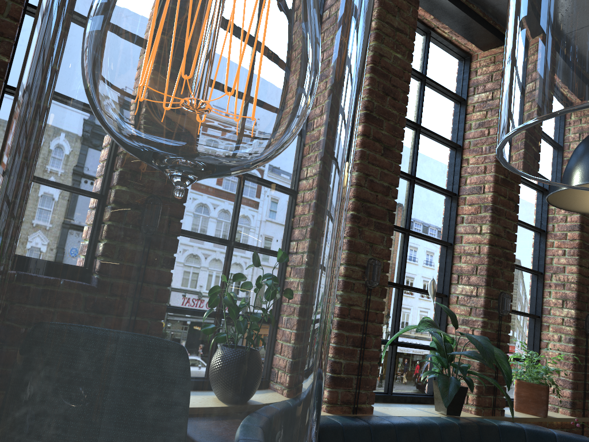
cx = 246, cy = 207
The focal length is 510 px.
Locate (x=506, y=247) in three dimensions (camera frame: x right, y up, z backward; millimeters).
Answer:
(1678, -253, -3270)

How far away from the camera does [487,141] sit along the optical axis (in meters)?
3.34

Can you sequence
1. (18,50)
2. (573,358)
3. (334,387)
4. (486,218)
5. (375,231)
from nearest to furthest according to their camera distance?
(18,50) < (334,387) < (375,231) < (486,218) < (573,358)

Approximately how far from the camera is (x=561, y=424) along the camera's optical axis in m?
3.56

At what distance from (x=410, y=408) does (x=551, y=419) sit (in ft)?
4.24

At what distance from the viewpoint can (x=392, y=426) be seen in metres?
2.34

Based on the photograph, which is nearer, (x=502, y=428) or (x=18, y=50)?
(x=18, y=50)

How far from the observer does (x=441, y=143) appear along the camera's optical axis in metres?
3.42

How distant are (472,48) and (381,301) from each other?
204 cm

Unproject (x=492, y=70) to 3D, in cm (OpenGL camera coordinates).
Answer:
(167, 93, -344)

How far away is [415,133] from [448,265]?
2.94 ft

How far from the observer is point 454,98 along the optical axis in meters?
3.52

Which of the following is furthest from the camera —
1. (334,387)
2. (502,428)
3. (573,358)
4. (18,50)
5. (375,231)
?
(573,358)

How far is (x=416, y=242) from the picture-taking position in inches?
127

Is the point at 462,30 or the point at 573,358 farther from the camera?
the point at 573,358

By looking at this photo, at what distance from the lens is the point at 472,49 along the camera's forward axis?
353cm

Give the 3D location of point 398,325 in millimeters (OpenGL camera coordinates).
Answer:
(913, -704, -3039)

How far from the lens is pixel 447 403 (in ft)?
8.66

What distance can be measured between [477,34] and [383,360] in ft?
7.18

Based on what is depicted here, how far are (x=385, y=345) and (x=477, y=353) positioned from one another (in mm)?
502

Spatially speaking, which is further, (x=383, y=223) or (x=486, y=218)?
(x=486, y=218)

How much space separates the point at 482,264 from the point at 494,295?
0.67ft

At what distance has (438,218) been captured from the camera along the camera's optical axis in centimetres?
336
